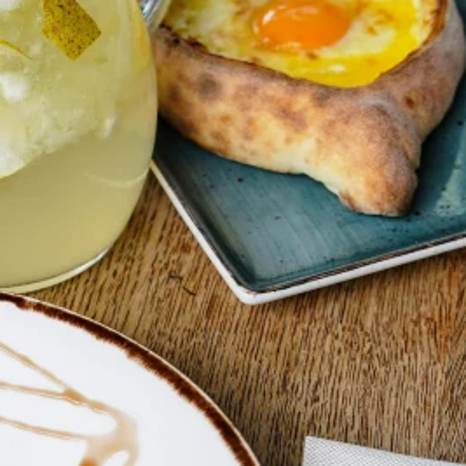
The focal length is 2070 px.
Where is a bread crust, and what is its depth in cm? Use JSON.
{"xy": [315, 110], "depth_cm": 84.5}
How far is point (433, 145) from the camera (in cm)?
87.8
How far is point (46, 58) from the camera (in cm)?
75.3
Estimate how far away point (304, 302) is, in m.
0.841
